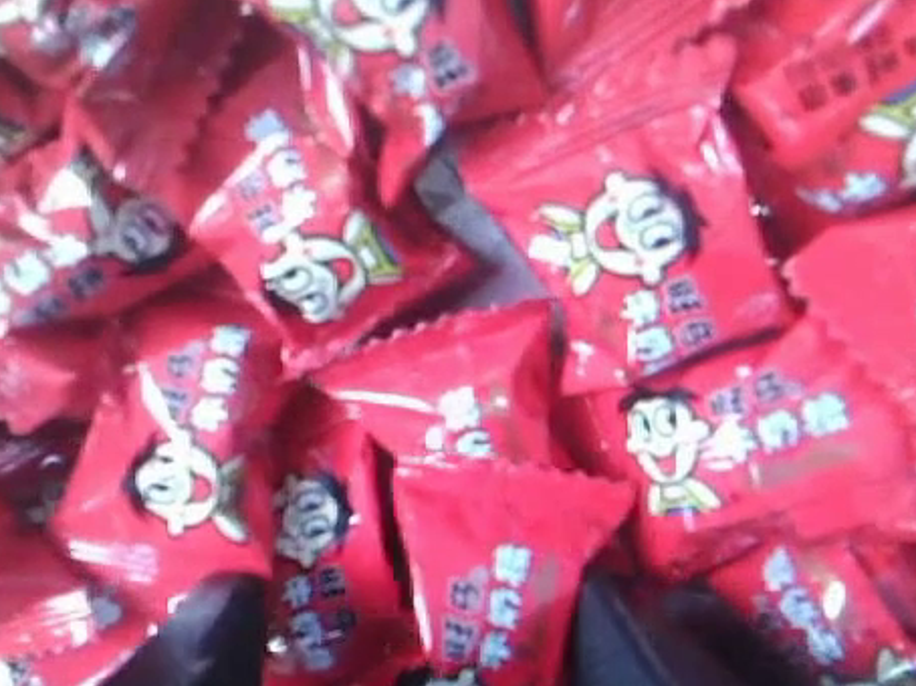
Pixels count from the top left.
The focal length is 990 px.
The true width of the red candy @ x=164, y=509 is two centimetres.
